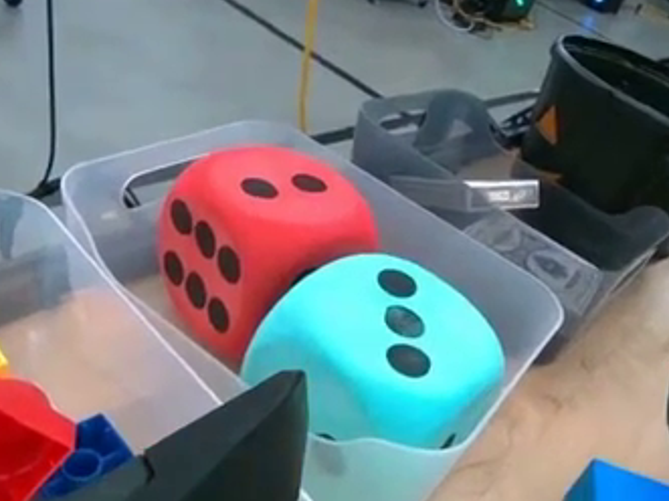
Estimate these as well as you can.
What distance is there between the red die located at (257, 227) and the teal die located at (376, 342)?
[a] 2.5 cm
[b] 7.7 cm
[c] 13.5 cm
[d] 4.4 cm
b
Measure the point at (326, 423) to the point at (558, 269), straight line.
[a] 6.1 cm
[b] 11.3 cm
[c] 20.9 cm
c
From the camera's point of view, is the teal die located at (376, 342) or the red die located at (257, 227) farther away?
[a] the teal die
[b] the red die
b
